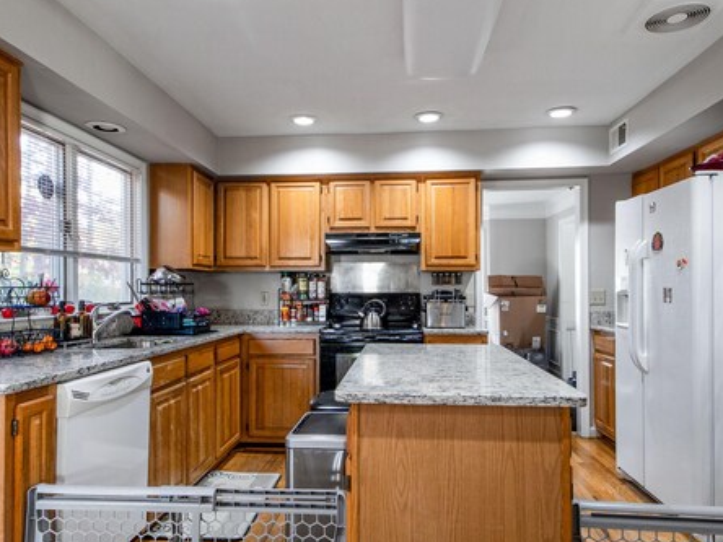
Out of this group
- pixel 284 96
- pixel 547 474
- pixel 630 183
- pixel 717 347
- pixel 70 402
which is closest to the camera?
pixel 547 474

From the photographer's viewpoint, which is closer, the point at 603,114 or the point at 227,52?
the point at 227,52

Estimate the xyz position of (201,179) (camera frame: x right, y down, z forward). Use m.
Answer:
(-1.23, -0.70, 3.77)

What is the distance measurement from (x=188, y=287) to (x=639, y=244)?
329 cm

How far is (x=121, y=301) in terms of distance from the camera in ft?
10.6

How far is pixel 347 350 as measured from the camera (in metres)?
3.59

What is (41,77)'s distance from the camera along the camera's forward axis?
2.09 metres

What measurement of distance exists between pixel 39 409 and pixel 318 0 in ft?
6.20

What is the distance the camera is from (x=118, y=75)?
99.2 inches

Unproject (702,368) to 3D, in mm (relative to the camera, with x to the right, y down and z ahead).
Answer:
(1580, 455, 2311)

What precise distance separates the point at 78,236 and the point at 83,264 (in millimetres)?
169

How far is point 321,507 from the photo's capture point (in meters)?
1.27

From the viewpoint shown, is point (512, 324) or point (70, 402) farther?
point (512, 324)

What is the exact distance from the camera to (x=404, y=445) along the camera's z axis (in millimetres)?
1287

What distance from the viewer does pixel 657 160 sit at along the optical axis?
11.8 feet

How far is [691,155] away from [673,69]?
0.70 metres

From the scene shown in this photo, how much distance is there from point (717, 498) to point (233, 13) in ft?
10.2

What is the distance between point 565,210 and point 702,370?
3.78 meters

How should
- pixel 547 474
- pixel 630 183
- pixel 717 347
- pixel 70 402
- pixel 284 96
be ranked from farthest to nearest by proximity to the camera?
pixel 630 183
pixel 284 96
pixel 717 347
pixel 70 402
pixel 547 474

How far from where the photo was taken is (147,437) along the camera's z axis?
220cm

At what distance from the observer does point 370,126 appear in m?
3.71

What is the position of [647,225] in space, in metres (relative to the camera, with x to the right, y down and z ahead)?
(1.58, -0.25, 2.77)

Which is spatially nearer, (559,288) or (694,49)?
(694,49)
